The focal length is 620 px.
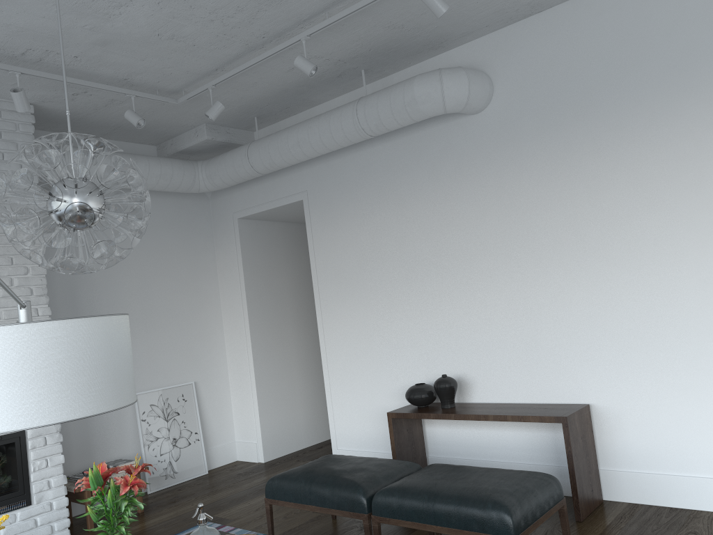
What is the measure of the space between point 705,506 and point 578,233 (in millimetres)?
1759

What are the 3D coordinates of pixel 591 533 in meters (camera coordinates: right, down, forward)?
(1.31, 1.49, 3.46)

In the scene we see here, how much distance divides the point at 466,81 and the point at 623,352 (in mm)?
2052

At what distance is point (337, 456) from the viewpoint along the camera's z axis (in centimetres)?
398

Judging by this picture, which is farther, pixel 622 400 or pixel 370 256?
pixel 370 256

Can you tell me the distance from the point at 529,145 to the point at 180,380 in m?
3.87

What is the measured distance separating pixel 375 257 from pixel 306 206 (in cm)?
92

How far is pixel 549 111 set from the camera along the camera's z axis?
4.12 m

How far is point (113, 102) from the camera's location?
15.8ft

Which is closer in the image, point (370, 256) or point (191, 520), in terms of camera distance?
point (191, 520)

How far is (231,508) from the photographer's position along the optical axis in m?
4.72

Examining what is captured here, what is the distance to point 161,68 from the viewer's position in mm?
4301

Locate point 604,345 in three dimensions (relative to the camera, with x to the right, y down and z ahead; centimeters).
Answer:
(158, 50, 393)

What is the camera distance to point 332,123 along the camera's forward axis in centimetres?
478

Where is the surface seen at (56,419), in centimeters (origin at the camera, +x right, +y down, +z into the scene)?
(-58, 29, 119)

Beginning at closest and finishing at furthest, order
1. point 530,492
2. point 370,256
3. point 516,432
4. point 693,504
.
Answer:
point 530,492 → point 693,504 → point 516,432 → point 370,256

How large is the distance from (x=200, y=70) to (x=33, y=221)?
2.54 meters

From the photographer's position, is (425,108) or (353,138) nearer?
(425,108)

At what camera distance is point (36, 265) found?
451cm

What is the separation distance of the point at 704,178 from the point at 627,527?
2.03m

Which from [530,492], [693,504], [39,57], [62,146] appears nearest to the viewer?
[62,146]

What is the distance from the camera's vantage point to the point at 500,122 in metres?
4.35

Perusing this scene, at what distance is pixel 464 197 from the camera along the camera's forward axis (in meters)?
4.55
